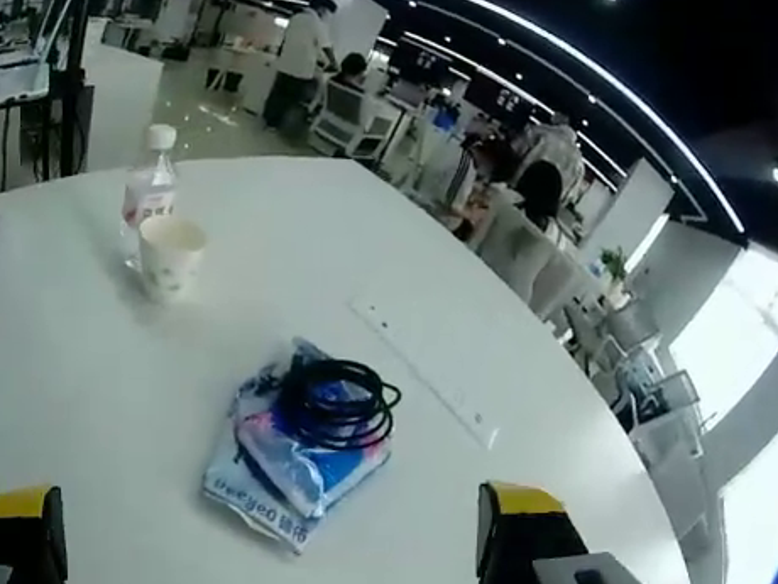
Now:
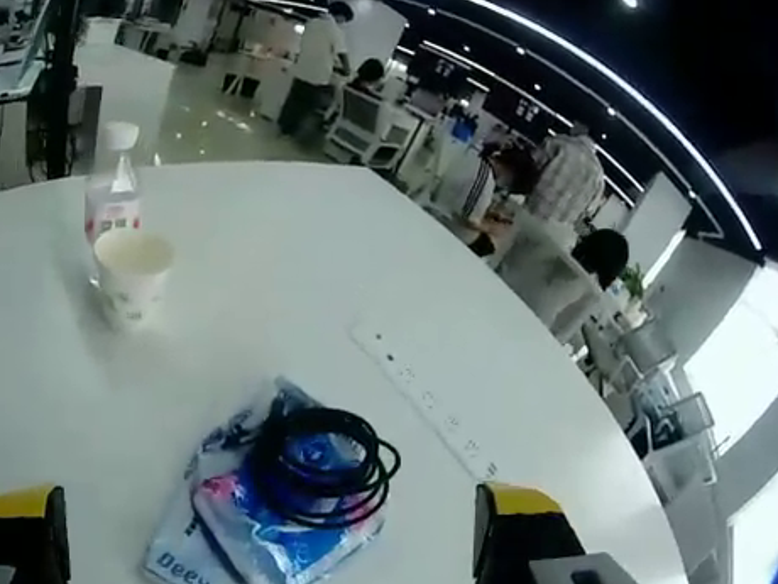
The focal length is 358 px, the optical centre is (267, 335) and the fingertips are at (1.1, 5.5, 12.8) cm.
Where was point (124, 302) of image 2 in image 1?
[166, 276]
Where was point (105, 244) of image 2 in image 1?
[150, 227]
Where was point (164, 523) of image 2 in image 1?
[215, 455]
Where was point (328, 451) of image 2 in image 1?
[342, 394]
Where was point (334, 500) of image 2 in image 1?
[351, 427]
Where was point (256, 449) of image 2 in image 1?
[283, 393]
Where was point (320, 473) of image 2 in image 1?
[339, 405]
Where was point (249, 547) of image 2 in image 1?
[288, 465]
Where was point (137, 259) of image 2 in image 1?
[181, 239]
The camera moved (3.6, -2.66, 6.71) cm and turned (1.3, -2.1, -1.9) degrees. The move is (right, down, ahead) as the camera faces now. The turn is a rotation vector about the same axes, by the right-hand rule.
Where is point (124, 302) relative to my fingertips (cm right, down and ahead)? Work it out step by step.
Same point in image 1: (166, 276)
Lens distortion: too large to triangulate
Depth by eye ≈ 29.0 cm
Right of the camera ≈ -12.4 cm
Down from the camera ≈ -2.9 cm
Offset = (right, down, depth) - fingertips = (-12.4, -2.9, 29.0) - (1.1, 5.5, 12.8) = (-13.5, -8.4, 16.2) cm
Would the fingertips close on that exact spot? no
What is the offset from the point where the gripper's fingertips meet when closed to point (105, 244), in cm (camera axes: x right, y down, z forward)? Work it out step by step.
Same point in image 1: (150, 227)
Lens distortion: too large to triangulate
Depth by eye ≈ 28.5 cm
Right of the camera ≈ -14.3 cm
Down from the camera ≈ -8.0 cm
Offset = (right, down, depth) - fingertips = (-14.3, -8.0, 28.5) - (1.1, 5.5, 12.8) = (-15.4, -13.5, 15.7) cm
Would the fingertips close on that exact spot? no
